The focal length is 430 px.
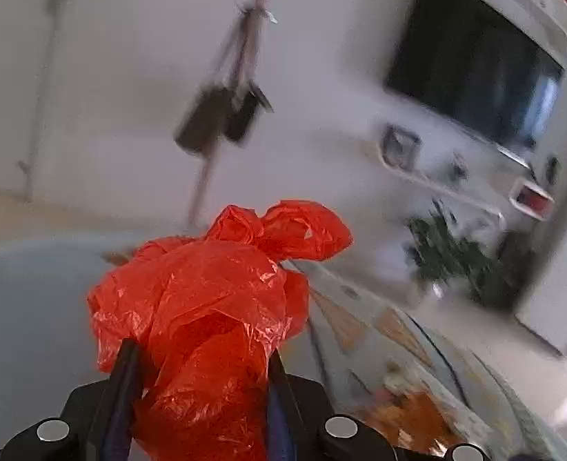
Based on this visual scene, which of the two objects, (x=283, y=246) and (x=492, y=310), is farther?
(x=492, y=310)

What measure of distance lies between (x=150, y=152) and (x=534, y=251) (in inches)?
92.06

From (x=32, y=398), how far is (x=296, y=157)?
1694 mm

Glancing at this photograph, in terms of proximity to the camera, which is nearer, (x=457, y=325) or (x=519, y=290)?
(x=457, y=325)

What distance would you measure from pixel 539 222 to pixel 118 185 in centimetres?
241.7

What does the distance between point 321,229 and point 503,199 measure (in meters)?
2.39

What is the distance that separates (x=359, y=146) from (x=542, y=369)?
163.9 cm

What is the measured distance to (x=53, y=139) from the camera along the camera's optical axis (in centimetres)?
151.9

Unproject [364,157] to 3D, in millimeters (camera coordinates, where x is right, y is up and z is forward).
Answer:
(371, 324, 1879)

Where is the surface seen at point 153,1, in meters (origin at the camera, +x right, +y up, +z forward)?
(-0.446, 0.861, 1.367)

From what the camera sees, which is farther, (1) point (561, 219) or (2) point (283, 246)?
(1) point (561, 219)

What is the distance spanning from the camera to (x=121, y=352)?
0.10 metres

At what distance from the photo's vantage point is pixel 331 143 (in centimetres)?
181.2

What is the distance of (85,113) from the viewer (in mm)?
1502

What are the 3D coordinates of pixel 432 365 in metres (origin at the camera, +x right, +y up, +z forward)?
(0.129, -0.110, 0.330)

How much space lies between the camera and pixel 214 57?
59.93 inches

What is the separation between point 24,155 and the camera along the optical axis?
1.52 meters

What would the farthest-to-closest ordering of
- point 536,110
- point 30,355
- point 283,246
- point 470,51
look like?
point 536,110 → point 470,51 → point 30,355 → point 283,246

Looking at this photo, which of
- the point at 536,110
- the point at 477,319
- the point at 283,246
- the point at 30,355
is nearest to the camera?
the point at 283,246

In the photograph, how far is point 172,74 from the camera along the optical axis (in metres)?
1.52

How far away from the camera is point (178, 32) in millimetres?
1446

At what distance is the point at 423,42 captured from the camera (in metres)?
1.63

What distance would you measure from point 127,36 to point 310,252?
61.44 inches
